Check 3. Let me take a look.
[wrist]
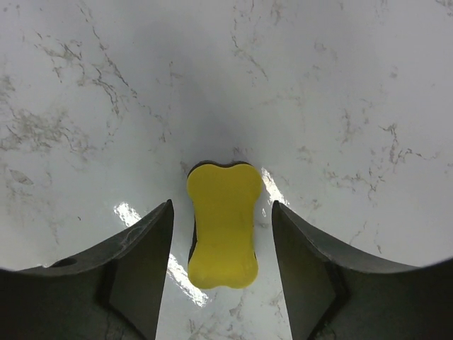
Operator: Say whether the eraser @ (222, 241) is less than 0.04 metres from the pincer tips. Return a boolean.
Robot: true
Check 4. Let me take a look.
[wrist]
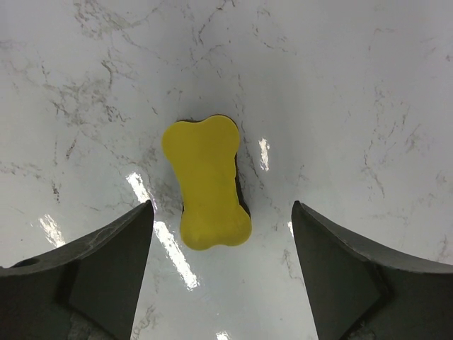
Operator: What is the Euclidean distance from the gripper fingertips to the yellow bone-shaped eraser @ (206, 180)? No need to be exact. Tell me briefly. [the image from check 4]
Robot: The yellow bone-shaped eraser @ (206, 180) is located 0.02 metres from the end effector's fingertips.
